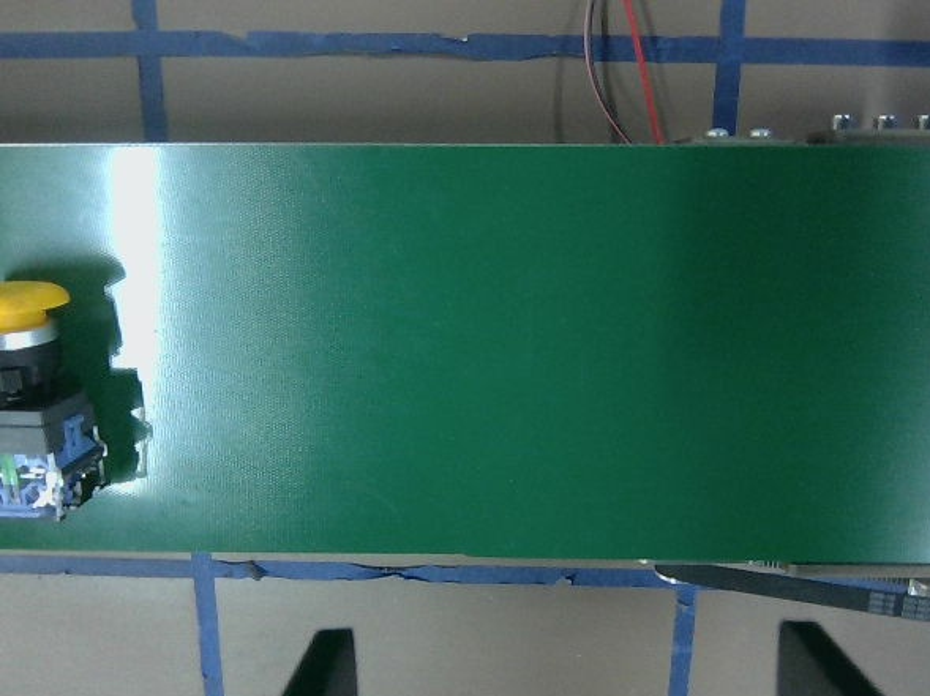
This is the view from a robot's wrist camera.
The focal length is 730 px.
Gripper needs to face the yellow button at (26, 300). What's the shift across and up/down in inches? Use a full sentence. To aim the arm at the yellow button at (26, 300), jog it 6.8 inches to the left and 2.9 inches up.
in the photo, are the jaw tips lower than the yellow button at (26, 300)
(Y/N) Y.
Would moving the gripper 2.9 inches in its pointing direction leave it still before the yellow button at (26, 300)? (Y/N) Y
